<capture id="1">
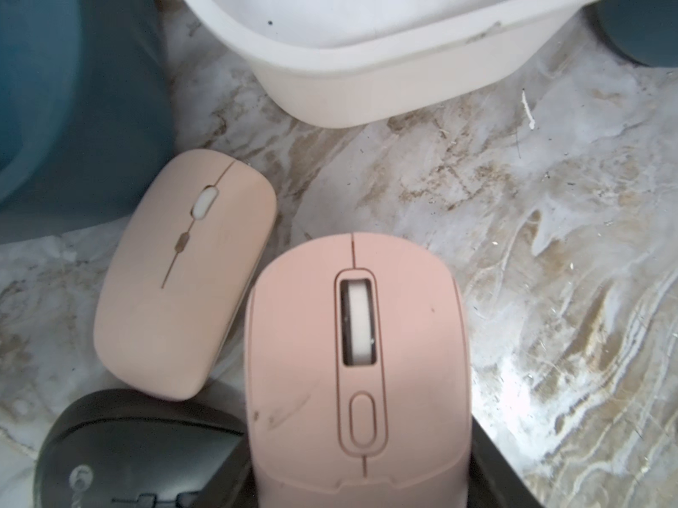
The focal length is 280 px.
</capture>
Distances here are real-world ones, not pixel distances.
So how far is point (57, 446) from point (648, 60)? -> In the real scene, point (57, 446) and point (648, 60) are separated by 30.8 centimetres, point to point.
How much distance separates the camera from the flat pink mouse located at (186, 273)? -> Measured from the camera, the flat pink mouse located at (186, 273) is 12.3 centimetres away.
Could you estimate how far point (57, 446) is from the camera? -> Along the camera's viewing axis, point (57, 446) is 12.3 centimetres out.
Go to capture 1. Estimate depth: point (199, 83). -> The distance between the lens and point (199, 83) is 14.7 centimetres.
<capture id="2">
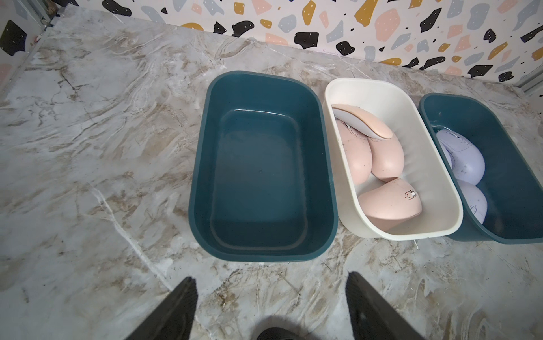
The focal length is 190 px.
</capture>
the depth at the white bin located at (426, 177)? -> The distance between the lens and the white bin located at (426, 177) is 28.9 centimetres.
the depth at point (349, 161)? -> Measured from the camera, point (349, 161) is 28.9 centimetres away.
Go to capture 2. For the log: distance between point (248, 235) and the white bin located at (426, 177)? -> From point (248, 235) to the white bin located at (426, 177) it is 28.0 centimetres.
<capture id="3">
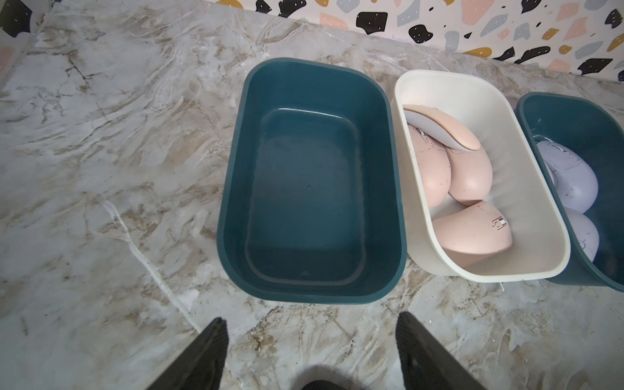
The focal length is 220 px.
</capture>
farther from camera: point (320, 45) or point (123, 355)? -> Out of point (320, 45) and point (123, 355), the one further from the camera is point (320, 45).
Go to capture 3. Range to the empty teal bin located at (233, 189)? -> From the lens, the empty teal bin located at (233, 189) is about 19.4 centimetres away.
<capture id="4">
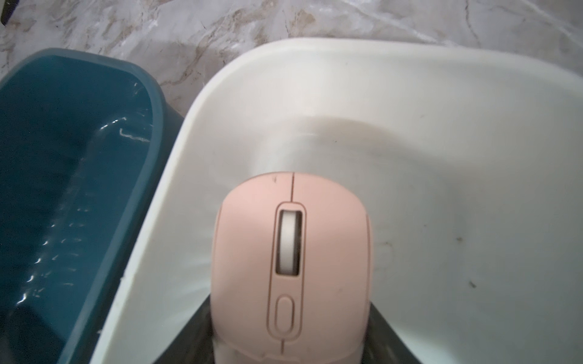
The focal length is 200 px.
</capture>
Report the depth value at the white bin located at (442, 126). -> Along the camera's viewing axis, the white bin located at (442, 126) is 9.4 centimetres out.
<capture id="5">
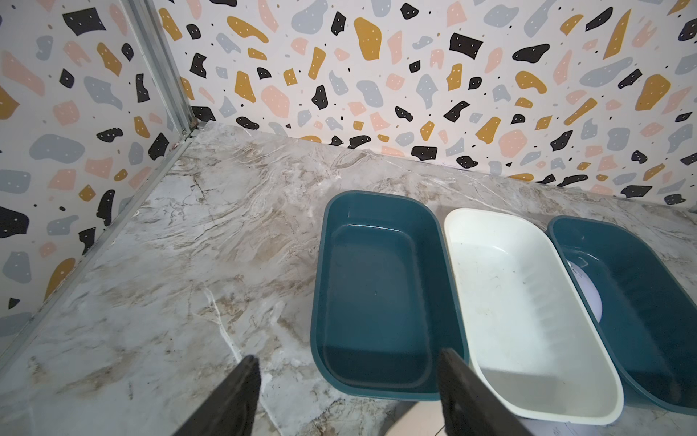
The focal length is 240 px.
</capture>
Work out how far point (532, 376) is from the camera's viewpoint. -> The z-distance from the camera to point (532, 376) is 30.2 centimetres.
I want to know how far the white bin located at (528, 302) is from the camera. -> From where the picture was taken, the white bin located at (528, 302) is about 35.1 centimetres away.
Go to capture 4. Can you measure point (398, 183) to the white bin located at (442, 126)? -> The direct distance between point (398, 183) and the white bin located at (442, 126) works out to 3.8 centimetres.
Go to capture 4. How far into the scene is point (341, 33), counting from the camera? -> From the lens, point (341, 33) is about 16.0 centimetres away.
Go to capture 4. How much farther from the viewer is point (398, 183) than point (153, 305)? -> Along the viewing axis, point (398, 183) lies beyond point (153, 305) by 3.1 centimetres.
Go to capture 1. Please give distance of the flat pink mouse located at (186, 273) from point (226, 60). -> Point (226, 60) lies at a distance from the flat pink mouse located at (186, 273) of about 10.0 centimetres.
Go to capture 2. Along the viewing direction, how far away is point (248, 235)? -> Point (248, 235) has a depth from the camera of 25.1 centimetres.
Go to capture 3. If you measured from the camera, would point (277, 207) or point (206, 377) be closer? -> Weighing point (277, 207) against point (206, 377) for camera distance, the nearer is point (206, 377).
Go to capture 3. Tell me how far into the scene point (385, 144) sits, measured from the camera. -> Point (385, 144) sits 23.8 centimetres from the camera.
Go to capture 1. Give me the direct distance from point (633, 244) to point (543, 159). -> Taking depth into account, point (633, 244) and point (543, 159) are 6.0 centimetres apart.
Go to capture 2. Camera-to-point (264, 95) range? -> Point (264, 95) appears at a camera distance of 30.5 centimetres.
